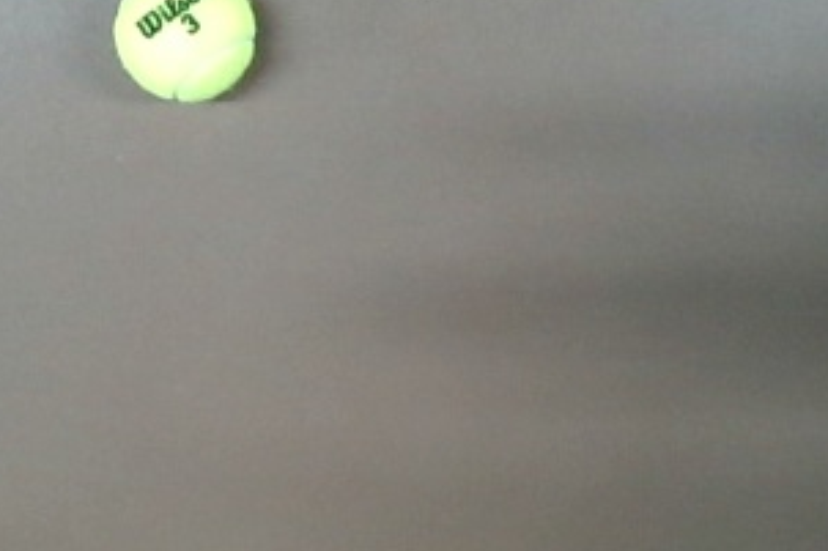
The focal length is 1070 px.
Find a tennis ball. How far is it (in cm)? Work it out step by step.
Position in the image: (185, 31)
Edge pixels: (113, 31), (259, 31)
Size in pixels = 259 - 113 = 146 px
True size ≈ 6.9 cm
Distance = focal length * true size / size in pixels = 1070 * 6.9 / 146 = 50.6 cm
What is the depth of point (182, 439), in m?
0.598
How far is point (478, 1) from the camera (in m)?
0.549
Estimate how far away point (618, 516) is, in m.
0.603
